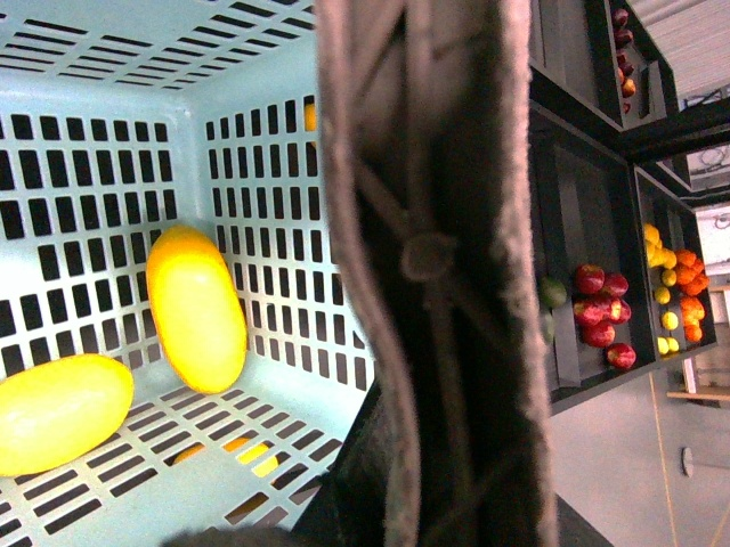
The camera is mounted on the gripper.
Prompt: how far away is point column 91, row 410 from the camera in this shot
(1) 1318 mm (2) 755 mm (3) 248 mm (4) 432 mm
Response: 3

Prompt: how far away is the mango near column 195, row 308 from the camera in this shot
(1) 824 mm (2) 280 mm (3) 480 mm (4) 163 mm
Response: 2

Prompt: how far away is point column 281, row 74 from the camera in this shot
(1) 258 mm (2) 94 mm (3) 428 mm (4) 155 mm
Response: 1

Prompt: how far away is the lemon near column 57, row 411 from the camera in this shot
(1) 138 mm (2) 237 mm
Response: 2

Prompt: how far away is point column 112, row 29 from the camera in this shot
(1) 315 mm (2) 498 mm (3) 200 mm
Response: 3

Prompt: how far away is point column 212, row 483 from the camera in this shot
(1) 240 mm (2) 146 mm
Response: 1

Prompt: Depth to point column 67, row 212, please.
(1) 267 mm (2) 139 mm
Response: 1

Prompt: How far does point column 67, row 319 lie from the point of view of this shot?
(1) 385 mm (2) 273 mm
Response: 2

